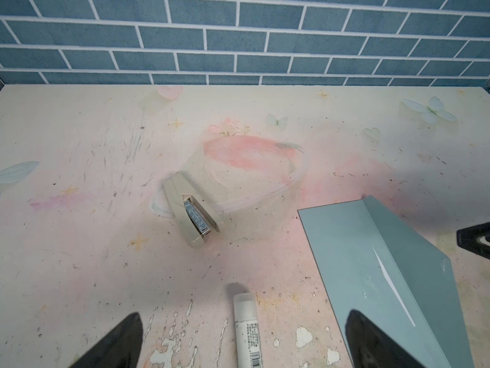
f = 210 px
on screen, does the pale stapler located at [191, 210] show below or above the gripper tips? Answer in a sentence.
In the shot, the pale stapler located at [191, 210] is above the gripper tips.
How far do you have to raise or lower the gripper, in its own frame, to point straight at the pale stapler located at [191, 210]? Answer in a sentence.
The up/down move of the end effector in its own frame that lines it up with the pale stapler located at [191, 210] is 47 mm down.
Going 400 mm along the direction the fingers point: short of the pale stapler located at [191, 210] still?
No.
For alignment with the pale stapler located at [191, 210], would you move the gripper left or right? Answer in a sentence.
The pale stapler located at [191, 210] is positioned to the gripper's left.
